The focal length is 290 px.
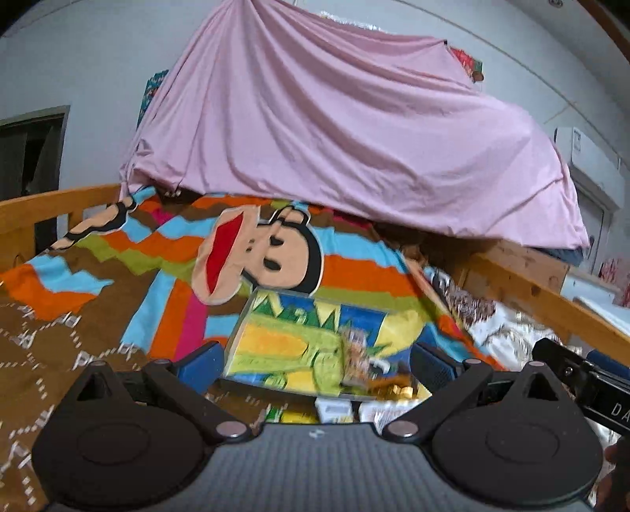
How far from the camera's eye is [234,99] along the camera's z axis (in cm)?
83.8

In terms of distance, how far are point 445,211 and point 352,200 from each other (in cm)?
27.5

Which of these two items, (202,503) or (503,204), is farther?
(503,204)

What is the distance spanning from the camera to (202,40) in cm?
75.8

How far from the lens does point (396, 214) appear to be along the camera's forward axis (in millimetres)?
792

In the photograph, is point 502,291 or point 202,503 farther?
point 502,291

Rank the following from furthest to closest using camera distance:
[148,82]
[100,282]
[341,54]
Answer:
[148,82], [341,54], [100,282]

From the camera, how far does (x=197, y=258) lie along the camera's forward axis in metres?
0.55

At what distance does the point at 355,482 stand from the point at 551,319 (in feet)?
2.19

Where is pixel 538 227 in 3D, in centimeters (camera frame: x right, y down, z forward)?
(66.5, -13.7, 68.5)

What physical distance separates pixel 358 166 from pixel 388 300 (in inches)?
15.81

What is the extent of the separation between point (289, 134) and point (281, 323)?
0.60m

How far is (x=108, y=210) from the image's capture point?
597mm

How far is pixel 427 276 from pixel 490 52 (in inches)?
50.91

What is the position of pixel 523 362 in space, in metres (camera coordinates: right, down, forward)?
(0.396, 0.170, 0.438)

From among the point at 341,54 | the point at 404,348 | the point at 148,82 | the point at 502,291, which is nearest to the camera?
the point at 404,348

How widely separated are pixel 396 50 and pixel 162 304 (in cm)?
124.4

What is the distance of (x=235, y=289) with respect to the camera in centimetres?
55.4

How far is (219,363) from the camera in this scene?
0.394 ft

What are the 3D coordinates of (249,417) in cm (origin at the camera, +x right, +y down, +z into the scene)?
(-8.4, 17.9, 32.6)

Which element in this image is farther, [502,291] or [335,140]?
[335,140]

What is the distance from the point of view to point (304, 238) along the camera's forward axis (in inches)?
28.34

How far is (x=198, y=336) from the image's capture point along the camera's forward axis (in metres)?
0.43
